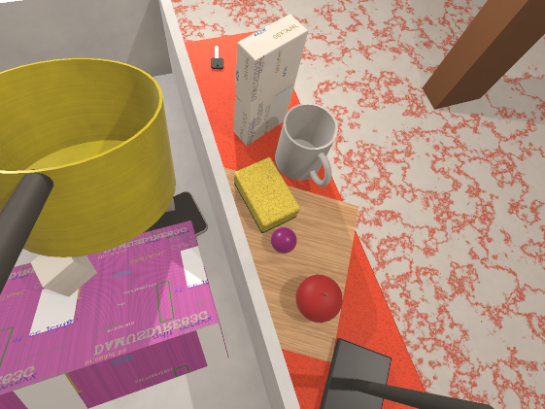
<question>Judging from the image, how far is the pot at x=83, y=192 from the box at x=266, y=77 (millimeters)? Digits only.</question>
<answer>274</answer>
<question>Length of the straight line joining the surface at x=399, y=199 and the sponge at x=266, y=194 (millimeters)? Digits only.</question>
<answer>1130</answer>
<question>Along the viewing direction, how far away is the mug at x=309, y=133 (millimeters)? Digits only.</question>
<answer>596</answer>
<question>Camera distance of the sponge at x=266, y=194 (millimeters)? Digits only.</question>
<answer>535</answer>
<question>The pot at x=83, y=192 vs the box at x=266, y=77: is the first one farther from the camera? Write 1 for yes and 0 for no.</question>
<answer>0</answer>
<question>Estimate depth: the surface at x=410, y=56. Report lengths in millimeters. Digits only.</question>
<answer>1845</answer>
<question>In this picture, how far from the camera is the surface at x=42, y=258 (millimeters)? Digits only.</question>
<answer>373</answer>
